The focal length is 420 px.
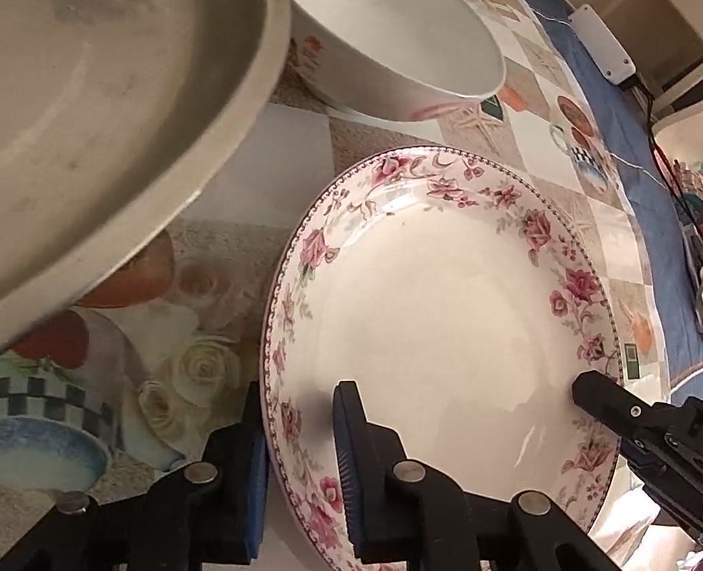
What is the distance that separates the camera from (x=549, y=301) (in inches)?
7.36

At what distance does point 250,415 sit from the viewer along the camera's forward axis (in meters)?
0.098

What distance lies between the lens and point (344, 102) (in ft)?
0.492

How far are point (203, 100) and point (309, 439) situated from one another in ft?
0.342

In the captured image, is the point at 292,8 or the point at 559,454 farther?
the point at 559,454

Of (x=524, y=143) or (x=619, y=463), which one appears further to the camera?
(x=524, y=143)

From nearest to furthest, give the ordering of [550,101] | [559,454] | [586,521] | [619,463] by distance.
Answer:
[586,521], [559,454], [619,463], [550,101]

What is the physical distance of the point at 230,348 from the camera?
12.7cm

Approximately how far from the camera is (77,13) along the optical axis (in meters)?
0.106

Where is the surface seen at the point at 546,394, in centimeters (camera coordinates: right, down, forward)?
(9.3, 5.0, 17.4)

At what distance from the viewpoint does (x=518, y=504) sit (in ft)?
0.230

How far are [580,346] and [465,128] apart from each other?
5.26 inches

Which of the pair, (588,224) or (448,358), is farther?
(588,224)

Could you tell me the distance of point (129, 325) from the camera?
11.4cm

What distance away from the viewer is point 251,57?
0.091 m

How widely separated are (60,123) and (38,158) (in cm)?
1.4

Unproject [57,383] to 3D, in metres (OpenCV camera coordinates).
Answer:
(-0.086, 0.029, 0.097)

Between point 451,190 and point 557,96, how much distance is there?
232mm

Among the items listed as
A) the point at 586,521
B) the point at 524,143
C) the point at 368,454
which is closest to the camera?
the point at 368,454

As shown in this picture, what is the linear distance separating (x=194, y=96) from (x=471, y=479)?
0.166 meters

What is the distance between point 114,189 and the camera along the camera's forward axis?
94 mm

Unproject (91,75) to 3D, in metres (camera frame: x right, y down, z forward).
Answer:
(-0.082, -0.070, 0.102)

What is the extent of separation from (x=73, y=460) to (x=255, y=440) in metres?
0.059
